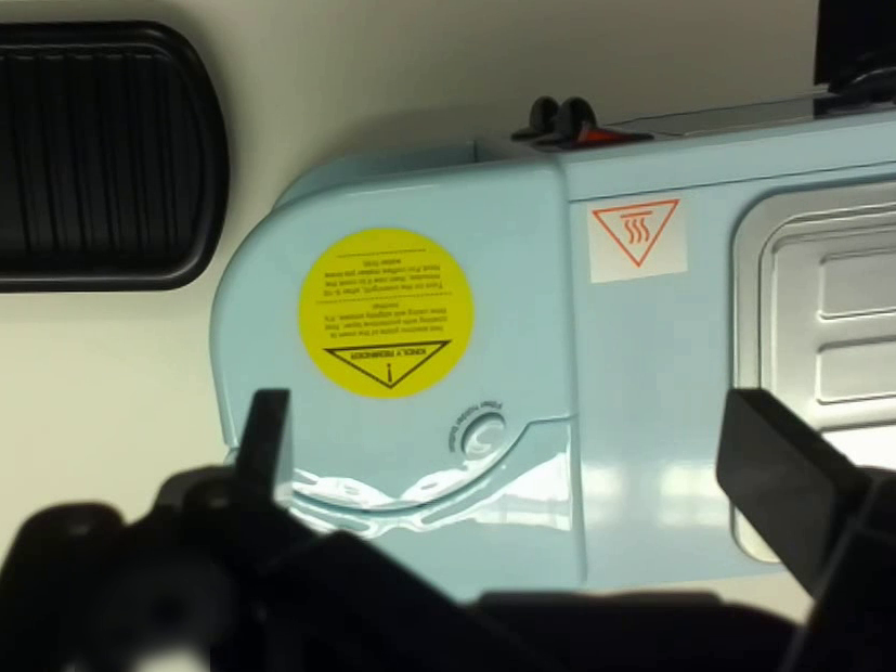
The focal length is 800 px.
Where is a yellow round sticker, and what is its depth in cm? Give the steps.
Position in the image: (385, 313)
Edges: (298, 313), (474, 313)
Size in pixels = 474 - 298 = 176 px
Real size: about 6.5 cm
Depth = focal length * real size / size in pixels = 800 * 6.5 / 176 = 29.5 cm
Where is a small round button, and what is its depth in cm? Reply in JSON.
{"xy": [482, 436], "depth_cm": 30.5}
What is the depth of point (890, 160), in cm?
28.2
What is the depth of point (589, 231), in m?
0.29
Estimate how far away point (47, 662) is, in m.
0.08
